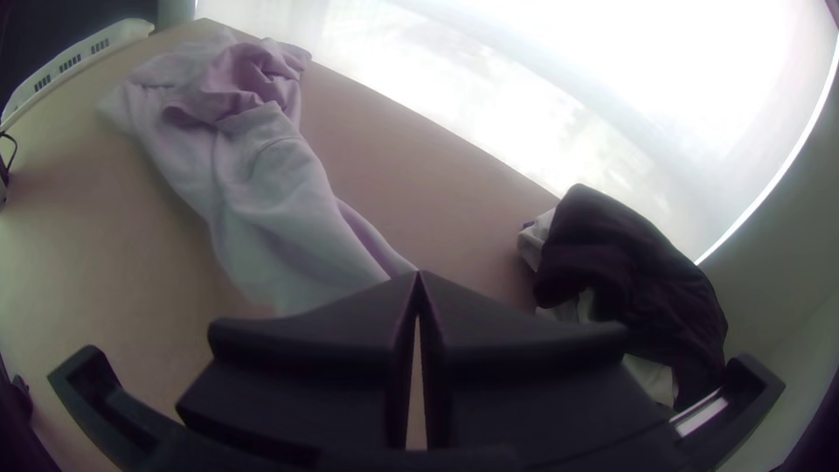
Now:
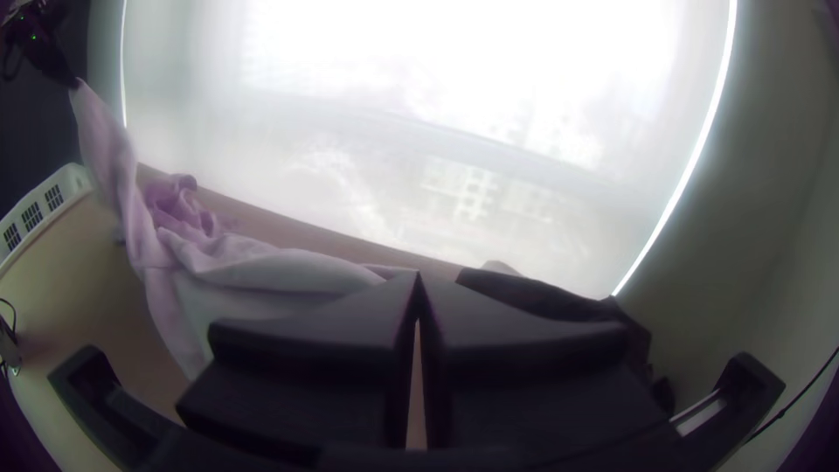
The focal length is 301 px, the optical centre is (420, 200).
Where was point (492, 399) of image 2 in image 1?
on the gripper
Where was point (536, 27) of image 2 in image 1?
out of view
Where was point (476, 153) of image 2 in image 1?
[590, 85]
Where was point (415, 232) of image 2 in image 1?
[499, 151]
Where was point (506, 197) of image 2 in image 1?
[605, 142]
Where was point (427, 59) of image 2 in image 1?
out of view
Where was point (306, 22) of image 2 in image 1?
out of view
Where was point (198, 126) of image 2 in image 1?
out of view
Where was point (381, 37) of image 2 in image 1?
out of view
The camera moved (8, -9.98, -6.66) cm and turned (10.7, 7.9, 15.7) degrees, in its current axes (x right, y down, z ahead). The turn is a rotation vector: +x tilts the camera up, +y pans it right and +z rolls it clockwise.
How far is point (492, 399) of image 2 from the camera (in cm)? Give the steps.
In image 1: it moves with the camera, so can't triangulate
Depth ≈ 3.5 cm
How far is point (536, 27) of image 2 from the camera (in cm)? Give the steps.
In image 1: out of view, so can't triangulate
Depth ≈ 48.3 cm
